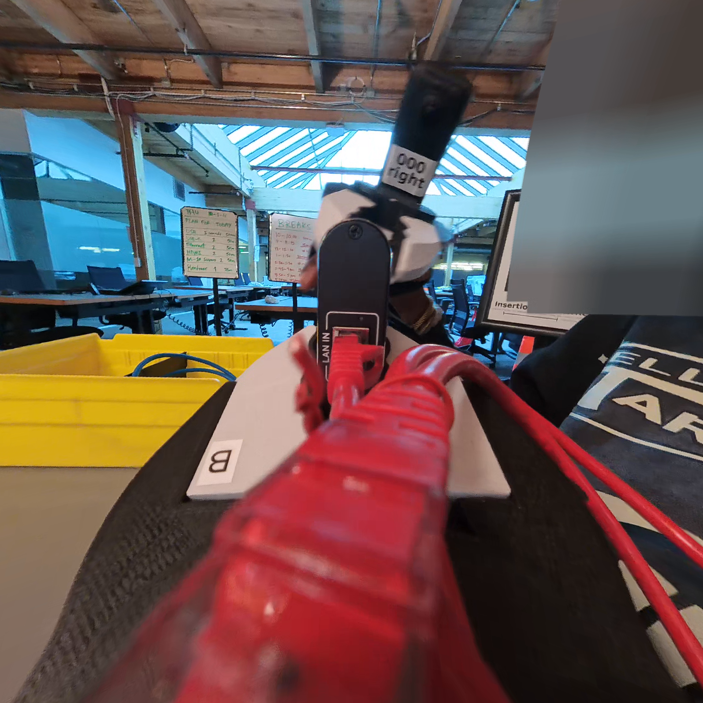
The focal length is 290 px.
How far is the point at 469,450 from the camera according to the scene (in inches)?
2.80

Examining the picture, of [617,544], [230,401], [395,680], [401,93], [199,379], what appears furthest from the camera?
[401,93]

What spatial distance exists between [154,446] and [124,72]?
5411mm

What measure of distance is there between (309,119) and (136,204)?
253.3 centimetres

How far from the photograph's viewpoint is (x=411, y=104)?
20.8 centimetres

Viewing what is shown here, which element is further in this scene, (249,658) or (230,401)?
(230,401)

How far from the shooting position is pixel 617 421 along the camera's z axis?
0.598ft

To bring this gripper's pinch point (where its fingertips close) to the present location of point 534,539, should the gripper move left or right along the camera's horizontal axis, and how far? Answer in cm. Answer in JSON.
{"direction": "right", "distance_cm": 3.5}

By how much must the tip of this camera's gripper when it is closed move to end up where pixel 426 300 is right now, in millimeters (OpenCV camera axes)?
(69, -37, 126)

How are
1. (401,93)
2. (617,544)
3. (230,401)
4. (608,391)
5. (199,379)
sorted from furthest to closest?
(401,93) → (199,379) → (608,391) → (617,544) → (230,401)

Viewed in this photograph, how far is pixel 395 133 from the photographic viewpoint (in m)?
0.225

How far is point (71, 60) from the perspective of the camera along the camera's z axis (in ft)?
11.541

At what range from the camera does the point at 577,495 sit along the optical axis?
6.2 cm

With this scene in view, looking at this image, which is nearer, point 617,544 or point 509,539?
point 509,539

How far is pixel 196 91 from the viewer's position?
11.757 feet

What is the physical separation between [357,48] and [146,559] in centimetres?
462.3

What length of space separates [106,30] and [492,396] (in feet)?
17.484

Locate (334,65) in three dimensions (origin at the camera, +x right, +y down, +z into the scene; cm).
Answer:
(-19.5, -335.4, 345.7)

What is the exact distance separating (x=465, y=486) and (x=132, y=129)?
5.451m

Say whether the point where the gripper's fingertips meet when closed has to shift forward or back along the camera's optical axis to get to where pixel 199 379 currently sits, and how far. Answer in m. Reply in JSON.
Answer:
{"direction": "forward", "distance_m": 0.125}

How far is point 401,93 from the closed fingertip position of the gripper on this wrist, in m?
4.684

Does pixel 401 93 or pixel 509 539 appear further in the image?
pixel 401 93

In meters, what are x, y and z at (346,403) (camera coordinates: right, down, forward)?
(-0.001, 0.013, 0.072)

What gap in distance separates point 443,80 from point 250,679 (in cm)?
28.0

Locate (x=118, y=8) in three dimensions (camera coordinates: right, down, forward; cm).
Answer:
(-229.6, -337.4, 290.5)

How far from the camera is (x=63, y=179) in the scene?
4.269 metres

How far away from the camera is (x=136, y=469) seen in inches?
11.85
